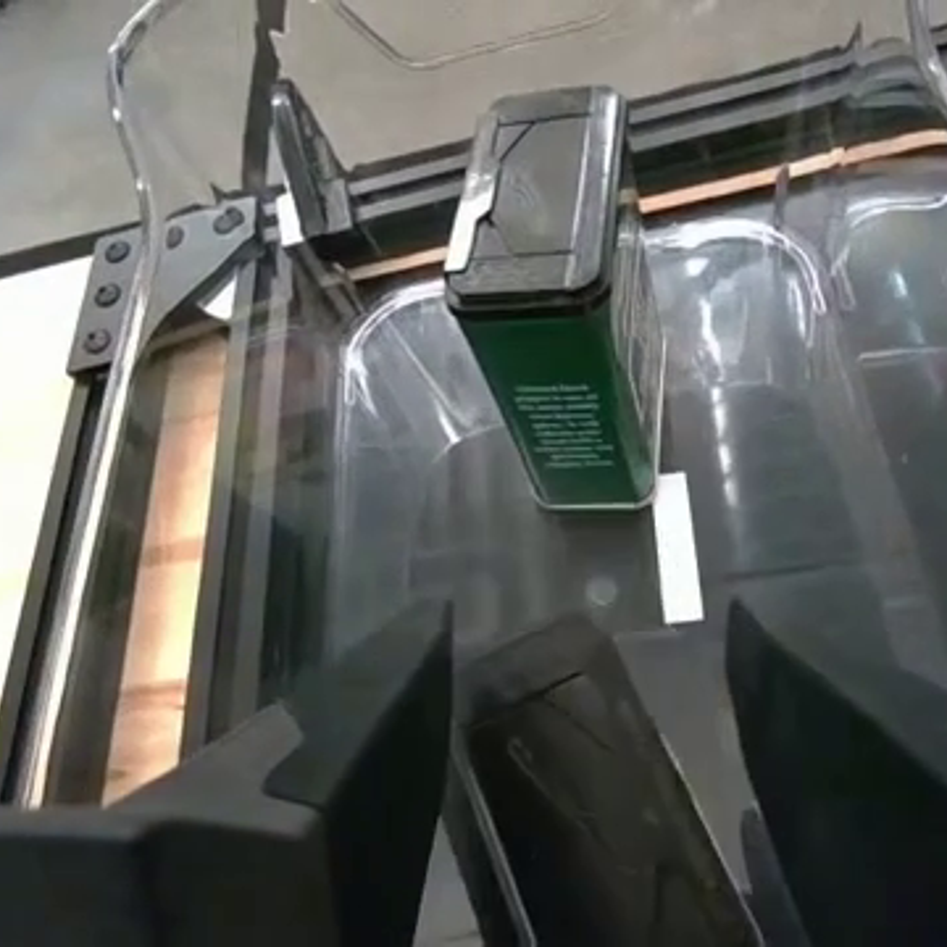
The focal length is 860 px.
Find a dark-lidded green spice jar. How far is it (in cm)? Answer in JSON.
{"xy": [561, 316], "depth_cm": 15.9}
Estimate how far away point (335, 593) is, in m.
0.24
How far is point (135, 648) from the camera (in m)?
0.25
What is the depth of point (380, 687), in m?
0.08
